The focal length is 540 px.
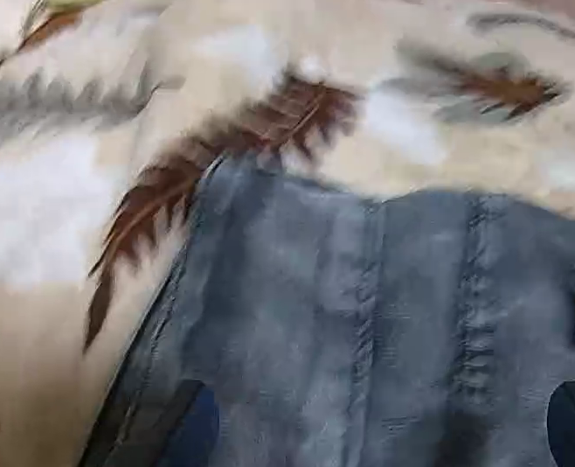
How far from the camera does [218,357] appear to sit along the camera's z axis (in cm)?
15.6

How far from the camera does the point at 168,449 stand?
0.086m

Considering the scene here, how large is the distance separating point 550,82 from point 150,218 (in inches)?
13.13

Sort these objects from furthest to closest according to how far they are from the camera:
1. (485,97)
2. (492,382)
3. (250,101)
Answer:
(485,97)
(250,101)
(492,382)

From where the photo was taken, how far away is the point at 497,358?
0.481 feet

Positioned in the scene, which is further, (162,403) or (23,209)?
(23,209)

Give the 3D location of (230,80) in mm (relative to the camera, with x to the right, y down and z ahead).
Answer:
(-29, -75, 255)

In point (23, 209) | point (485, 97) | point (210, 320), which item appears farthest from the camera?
point (485, 97)

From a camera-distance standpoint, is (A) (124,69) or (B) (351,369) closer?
(B) (351,369)

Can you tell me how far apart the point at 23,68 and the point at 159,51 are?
100 millimetres

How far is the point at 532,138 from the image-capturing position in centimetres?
30.6

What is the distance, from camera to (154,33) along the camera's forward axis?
28.0 centimetres

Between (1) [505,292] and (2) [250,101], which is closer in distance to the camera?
(1) [505,292]

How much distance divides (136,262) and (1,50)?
0.208 metres

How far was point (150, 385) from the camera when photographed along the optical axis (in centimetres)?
15.5

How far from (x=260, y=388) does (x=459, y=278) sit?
73 mm

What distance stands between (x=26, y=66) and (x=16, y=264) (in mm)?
163

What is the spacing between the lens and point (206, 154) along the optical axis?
0.225 meters

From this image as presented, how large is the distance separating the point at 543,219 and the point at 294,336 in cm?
11.2

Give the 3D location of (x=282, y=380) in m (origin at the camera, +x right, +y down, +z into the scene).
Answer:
(-0.002, 0.041, 0.148)

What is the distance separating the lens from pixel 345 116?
29.8 centimetres

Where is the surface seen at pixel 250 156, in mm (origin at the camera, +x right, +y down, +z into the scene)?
(-18, -36, 253)

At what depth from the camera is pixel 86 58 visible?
305mm
